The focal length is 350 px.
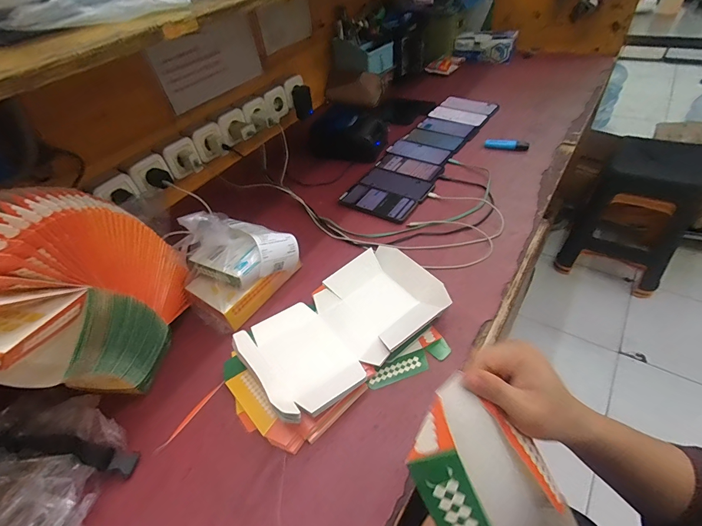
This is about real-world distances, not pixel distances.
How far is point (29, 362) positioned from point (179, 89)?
65.8 cm

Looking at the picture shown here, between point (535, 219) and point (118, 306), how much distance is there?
29.31 inches

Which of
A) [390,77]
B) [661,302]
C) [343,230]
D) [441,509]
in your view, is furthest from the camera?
[661,302]

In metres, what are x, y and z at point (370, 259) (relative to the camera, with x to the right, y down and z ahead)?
(0.035, -0.007, 0.623)

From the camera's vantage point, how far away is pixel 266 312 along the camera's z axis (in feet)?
2.06

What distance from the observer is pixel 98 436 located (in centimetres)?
46.4

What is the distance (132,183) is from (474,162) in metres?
0.80

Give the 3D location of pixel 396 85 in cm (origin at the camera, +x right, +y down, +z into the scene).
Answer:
(17.6, -69.4, 137.5)

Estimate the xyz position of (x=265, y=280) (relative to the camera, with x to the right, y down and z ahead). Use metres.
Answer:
(-0.152, 0.032, 0.625)

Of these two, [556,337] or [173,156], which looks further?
[556,337]

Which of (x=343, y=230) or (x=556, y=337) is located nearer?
(x=343, y=230)

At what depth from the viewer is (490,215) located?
71.7 cm

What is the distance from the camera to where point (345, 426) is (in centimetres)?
47.1

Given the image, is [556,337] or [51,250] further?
[556,337]

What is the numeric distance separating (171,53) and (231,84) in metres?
0.16

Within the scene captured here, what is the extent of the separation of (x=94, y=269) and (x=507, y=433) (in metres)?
0.49

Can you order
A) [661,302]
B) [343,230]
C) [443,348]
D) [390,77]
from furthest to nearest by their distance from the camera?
[661,302]
[390,77]
[343,230]
[443,348]

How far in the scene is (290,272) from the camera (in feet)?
2.17

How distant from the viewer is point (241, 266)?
1.874ft

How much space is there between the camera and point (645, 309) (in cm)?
153.2

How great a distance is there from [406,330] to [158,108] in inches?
29.69

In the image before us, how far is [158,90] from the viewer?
0.80 meters

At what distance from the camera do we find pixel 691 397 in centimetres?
125.7
